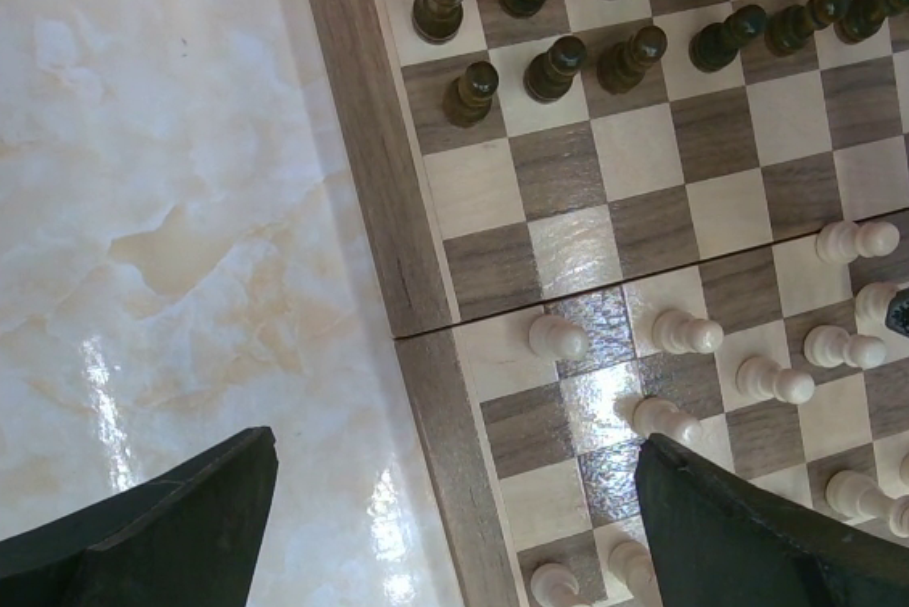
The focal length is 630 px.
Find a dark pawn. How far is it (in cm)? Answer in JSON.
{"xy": [552, 71], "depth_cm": 19.7}
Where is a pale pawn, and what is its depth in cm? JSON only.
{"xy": [555, 586], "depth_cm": 22.8}
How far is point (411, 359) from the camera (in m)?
0.221
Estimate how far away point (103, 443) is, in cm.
23.3
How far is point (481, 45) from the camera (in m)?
0.213
